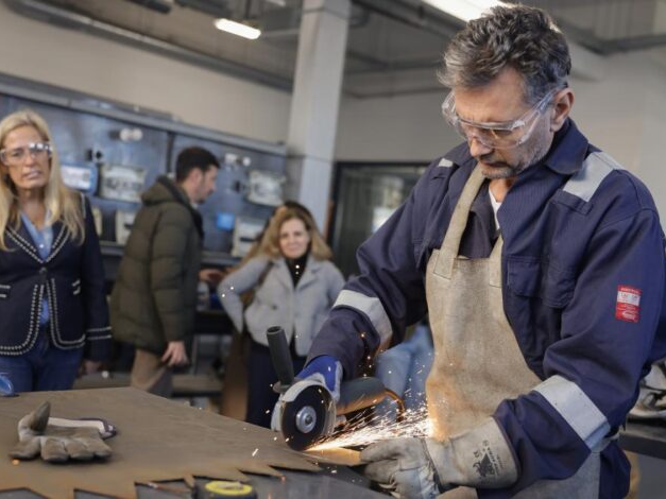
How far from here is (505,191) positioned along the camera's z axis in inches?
75.6

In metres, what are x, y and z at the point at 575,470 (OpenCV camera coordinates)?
(0.48, 0.44, 1.59)

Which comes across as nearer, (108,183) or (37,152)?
(37,152)

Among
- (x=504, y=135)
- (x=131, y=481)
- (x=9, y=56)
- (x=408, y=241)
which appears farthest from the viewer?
(x=9, y=56)

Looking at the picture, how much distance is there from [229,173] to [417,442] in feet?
17.4

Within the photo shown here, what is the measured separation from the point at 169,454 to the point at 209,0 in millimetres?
7193

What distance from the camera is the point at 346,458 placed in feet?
5.93

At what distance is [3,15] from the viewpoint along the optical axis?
856 cm

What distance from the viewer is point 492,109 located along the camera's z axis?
172cm

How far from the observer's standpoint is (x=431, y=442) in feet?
5.26

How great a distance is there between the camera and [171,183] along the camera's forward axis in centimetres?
458

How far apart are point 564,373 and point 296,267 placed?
123 inches

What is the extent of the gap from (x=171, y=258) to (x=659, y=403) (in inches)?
101

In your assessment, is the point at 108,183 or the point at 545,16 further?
the point at 108,183

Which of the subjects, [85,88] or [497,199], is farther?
[85,88]

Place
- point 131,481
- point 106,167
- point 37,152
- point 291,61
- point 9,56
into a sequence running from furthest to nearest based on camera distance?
point 291,61
point 9,56
point 106,167
point 37,152
point 131,481

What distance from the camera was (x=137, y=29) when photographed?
29.8 ft

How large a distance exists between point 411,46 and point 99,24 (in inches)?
159

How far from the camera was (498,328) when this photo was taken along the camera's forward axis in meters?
1.82

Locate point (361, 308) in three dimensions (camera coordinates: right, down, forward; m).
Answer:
(0.07, 0.15, 2.00)

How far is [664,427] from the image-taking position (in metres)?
3.11

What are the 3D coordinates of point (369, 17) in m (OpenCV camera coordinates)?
(0.40, -2.61, 9.01)

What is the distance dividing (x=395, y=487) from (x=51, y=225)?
2046 millimetres
